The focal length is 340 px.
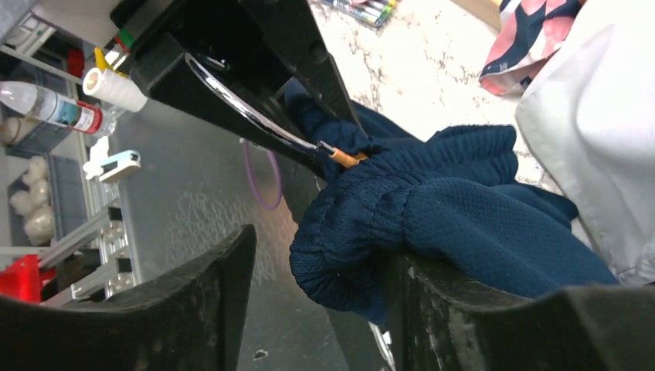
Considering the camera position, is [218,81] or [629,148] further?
[629,148]

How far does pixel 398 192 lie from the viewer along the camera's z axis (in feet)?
0.400

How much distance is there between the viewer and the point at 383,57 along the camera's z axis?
1.701 feet

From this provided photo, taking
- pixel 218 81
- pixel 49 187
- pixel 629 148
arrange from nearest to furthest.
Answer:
1. pixel 218 81
2. pixel 629 148
3. pixel 49 187

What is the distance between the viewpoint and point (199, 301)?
0.083m

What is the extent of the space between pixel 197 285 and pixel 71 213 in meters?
2.319

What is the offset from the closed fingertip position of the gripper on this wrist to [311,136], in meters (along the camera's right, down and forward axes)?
(-0.003, -0.043, 0.008)

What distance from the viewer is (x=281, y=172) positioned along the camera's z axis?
0.558m

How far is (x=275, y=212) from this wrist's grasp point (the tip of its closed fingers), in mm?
410

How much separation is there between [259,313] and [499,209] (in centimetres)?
49.2

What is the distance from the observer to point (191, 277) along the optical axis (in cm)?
8.6

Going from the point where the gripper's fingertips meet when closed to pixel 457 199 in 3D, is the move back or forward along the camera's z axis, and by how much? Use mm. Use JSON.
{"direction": "back", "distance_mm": 39}

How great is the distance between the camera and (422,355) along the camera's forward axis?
0.078 meters

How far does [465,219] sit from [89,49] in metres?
2.685

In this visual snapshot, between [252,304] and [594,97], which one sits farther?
[252,304]

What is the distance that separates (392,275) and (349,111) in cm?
8.1

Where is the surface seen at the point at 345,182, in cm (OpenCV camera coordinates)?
(0.6, -0.2, 13.2)

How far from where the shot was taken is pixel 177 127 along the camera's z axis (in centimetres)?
68.7

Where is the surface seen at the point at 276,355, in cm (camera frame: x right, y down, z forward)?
(-8.1, 25.5, 50.5)

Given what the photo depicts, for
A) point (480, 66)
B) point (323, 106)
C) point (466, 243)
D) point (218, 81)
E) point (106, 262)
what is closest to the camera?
point (466, 243)

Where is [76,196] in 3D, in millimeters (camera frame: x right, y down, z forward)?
(-1483, 55, 1946)

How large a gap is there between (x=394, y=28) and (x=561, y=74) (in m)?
0.260

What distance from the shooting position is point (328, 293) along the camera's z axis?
133 millimetres

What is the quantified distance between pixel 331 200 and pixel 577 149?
1.132 feet

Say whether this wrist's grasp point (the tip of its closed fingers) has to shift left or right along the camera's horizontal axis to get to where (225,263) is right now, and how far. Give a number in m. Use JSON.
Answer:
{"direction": "left", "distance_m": 0.027}

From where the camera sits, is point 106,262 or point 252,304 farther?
point 106,262

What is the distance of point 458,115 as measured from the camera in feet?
1.493
